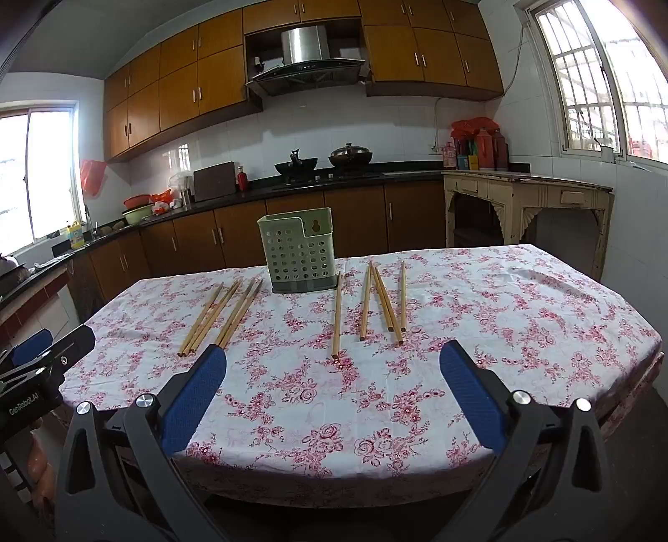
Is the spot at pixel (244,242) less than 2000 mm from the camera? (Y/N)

Y

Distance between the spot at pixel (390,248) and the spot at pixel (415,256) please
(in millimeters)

That's roughly 1125 mm.

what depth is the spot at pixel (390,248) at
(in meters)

It's about 1.700 m away.

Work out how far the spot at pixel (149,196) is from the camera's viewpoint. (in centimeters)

The depth is 195.7 cm.

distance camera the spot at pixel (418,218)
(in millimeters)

Somewhere near 1612 mm.

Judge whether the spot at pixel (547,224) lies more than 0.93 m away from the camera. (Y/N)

Y

